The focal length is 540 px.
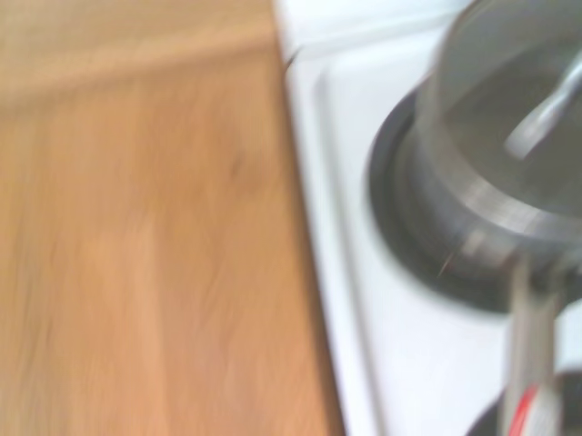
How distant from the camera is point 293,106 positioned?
0.432 m

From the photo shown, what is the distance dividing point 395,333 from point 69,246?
242 millimetres

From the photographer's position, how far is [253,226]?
15.31 inches

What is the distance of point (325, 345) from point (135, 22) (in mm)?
304

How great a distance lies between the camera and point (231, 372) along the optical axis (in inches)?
14.26

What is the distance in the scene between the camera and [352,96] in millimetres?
433

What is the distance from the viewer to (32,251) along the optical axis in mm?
405

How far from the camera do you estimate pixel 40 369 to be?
38.0cm

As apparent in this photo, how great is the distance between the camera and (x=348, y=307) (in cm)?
37.1

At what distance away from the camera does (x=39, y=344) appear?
1.263 ft

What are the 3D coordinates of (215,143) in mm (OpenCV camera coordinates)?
(-64, -59, 416)

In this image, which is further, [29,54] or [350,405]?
[29,54]

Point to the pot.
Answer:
(491, 191)

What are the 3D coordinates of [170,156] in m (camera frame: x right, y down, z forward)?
(-0.098, -0.049, 0.417)

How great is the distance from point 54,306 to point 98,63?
0.198 metres

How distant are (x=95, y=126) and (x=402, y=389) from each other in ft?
0.989
